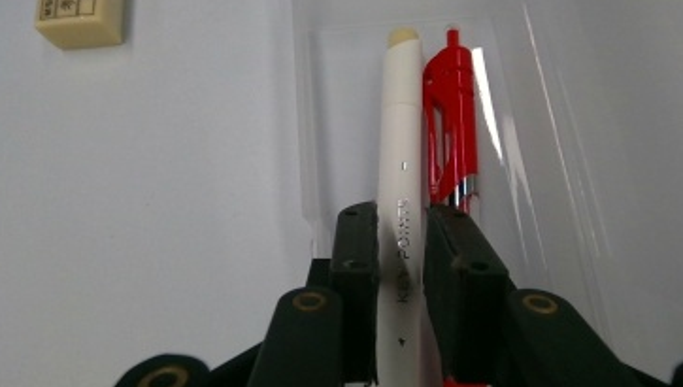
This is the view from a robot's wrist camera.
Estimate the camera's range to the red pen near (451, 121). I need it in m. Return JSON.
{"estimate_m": 0.122}
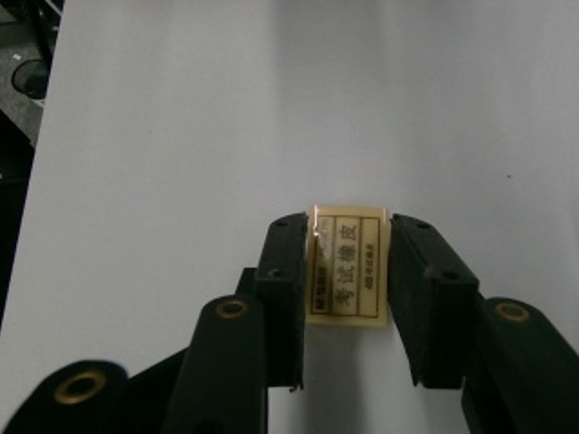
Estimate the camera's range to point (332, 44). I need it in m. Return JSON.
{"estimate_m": 0.144}
